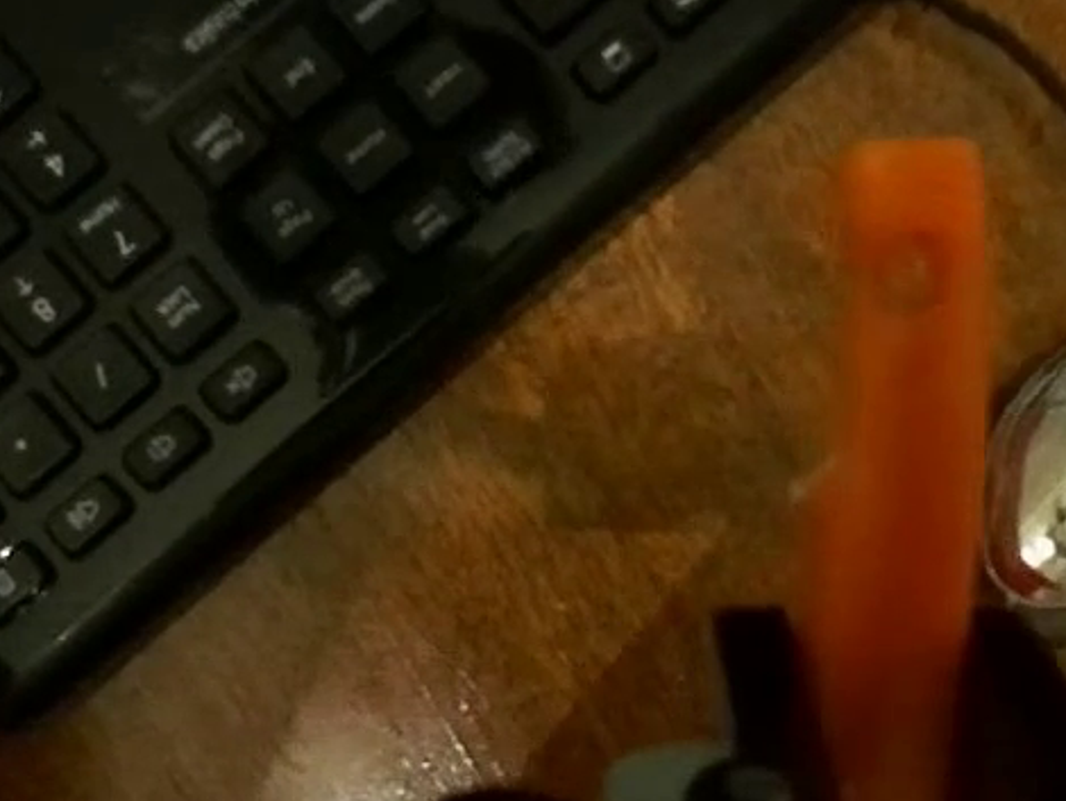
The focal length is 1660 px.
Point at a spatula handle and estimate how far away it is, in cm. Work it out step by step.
Position in the image: (910, 289)
Endpoints: (804, 519), (982, 538)
Apparent size = √((982 - 804)² + (538 - 519)²) = 179 px
True size ≈ 1.6 cm
Distance = focal length × true size / apparent size = 1660 × 1.6 / 179 = 14.8 cm
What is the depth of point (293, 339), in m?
0.310
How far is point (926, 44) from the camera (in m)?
0.336
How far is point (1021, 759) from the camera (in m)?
0.143
